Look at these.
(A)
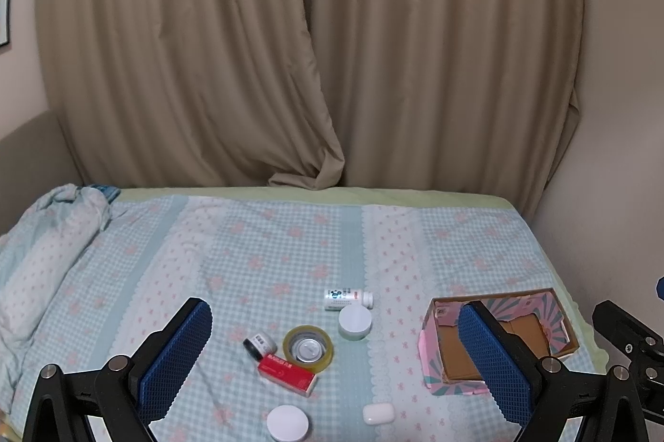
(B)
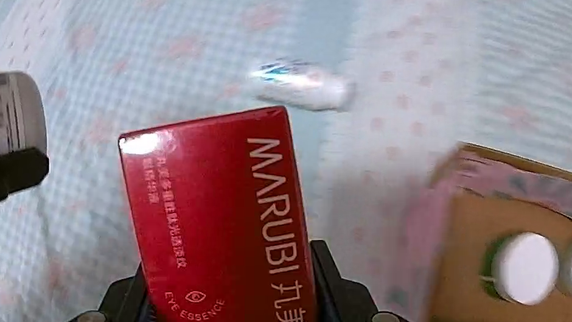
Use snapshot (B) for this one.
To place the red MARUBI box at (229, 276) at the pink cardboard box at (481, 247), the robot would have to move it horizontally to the right in the image.
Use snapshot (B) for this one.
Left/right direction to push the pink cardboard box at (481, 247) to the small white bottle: left.
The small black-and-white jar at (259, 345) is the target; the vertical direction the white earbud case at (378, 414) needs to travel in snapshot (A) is up.
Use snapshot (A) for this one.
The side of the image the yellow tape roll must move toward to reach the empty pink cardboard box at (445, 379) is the right.
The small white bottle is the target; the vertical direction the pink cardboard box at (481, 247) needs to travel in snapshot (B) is up.
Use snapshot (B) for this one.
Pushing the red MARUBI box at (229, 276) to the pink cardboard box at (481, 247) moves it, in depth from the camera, farther
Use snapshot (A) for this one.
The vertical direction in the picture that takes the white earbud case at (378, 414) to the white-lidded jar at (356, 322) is up.
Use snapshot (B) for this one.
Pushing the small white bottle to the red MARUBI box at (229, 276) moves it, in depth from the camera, closer
